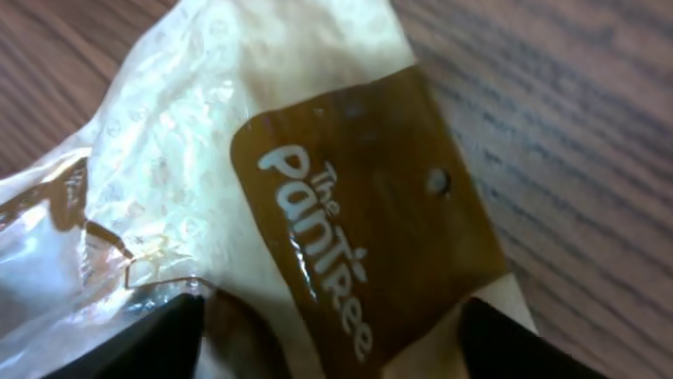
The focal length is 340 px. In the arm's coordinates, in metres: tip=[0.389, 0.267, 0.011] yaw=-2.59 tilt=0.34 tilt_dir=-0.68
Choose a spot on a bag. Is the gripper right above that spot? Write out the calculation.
Bag: at (315, 190)
Going straight down, the gripper lands at: (339, 290)
Gap right in the image: about -0.003 m
Gap up in the image: about 0.036 m
Image right, in the arm's axes = (cos(yaw), sin(yaw)) = (cos(-2.59), sin(-2.59)) = (-0.852, -0.524)
Image up, in the arm's axes = (-sin(yaw), cos(yaw)) = (0.524, -0.852)
Move = gap right * image right + gap up * image up = -0.003 * (-0.852, -0.524) + 0.036 * (0.524, -0.852) = (0.021, -0.029) m
New position = tip + move = (0.389, 0.267) + (0.021, -0.029) = (0.410, 0.238) m
Length of the move = sqrt(0.021^2 + (-0.029)^2) = 0.036 m
Lined up (within 0.02 m)? 0.036 >= 0.02, so no
